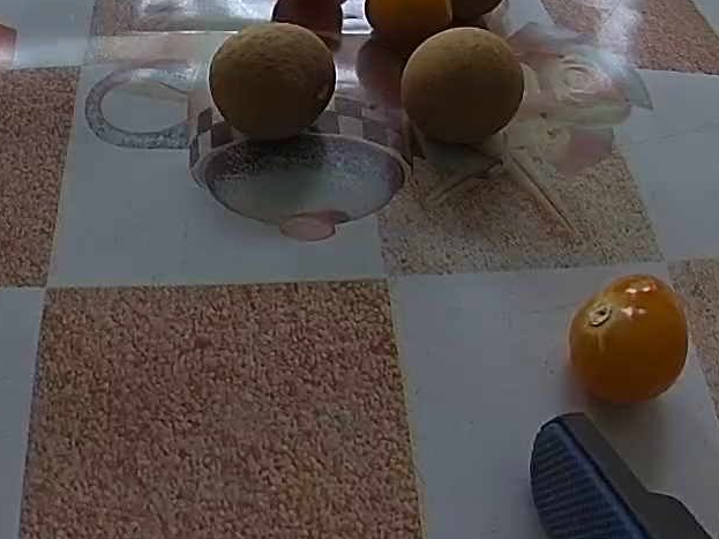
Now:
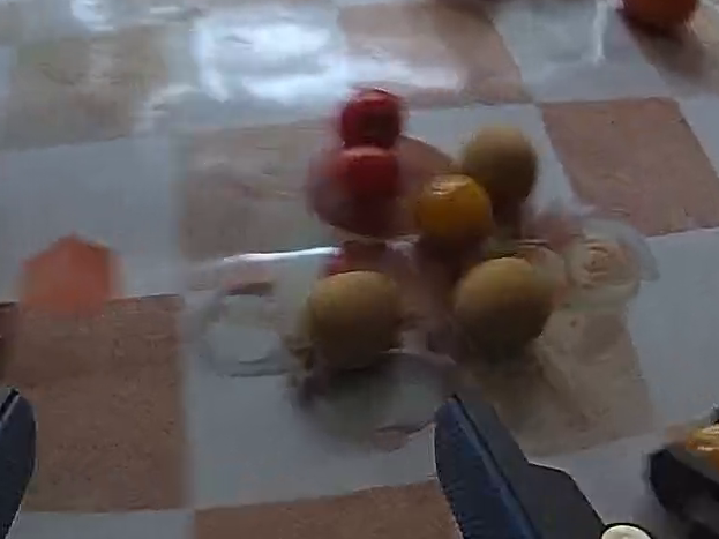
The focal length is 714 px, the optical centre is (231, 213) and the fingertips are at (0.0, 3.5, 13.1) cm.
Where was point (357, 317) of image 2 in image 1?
[278, 62]
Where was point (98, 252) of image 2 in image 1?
[0, 31]
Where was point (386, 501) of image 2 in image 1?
[304, 299]
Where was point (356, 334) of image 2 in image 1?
[272, 93]
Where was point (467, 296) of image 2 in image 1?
[418, 60]
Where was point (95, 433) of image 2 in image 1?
out of view
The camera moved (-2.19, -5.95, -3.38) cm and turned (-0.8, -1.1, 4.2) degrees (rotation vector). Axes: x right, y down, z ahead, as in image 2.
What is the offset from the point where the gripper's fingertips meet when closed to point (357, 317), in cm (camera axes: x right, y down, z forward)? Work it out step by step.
Same point in image 1: (278, 62)
Lens distortion: small
With the camera's turn undone = (278, 62) rotated by (0.8, 1.1, -4.2) degrees = (280, 48)
Parallax in y = 48 - 317 = -269 px
Pixels from centre = 48 - 213 = -165 px
Depth = (focal length * move down - pixels from centre * move ahead) / parallax = (714 * (-5.95) - (-165) * (-3.38)) / (-269) = (-4248.3 - 557.7) / (-269) = -4806 / (-269) = 17.9 cm
Right of the camera = (x - centre x) * depth / focal length = (357 - 231) * 17.9 / 714 = 3.2 cm
Down from the camera = (y - centre y) * depth / focal length = (317 - 213) * 17.9 / 714 = 2.6 cm
Offset = (right, down, depth) - fingertips = (3.2, 2.6, 17.9) - (0.0, 3.5, 13.1) = (3.2, -0.9, 4.8) cm
Between the fingers? no
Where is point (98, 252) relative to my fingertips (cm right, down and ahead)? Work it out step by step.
Same point in image 1: (0, 31)
Lens distortion: noticeable, but triangulation still works here
With the camera's turn undone = (0, 31) rotated by (0.8, 1.1, -4.2) degrees = (1, 38)
Parallax in y = 38 - 252 = -214 px
Pixels from centre = 38 - 213 = -175 px
Depth = (focal length * move down - pixels from centre * move ahead) / parallax = (714 * (-5.95) - (-175) * (-3.38)) / (-214) = (-4248.3 - 591.5) / (-214) = -4839.8 / (-214) = 22.6 cm
Right of the camera = (x - centre x) * depth / focal length = (98 - 231) * 22.6 / 714 = -4.2 cm
Down from the camera = (y - centre y) * depth / focal length = (252 - 213) * 22.6 / 714 = 1.2 cm
Offset = (right, down, depth) - fingertips = (-4.2, 1.2, 22.6) - (0.0, 3.5, 13.1) = (-4.2, -2.3, 9.5) cm
Between the fingers? no
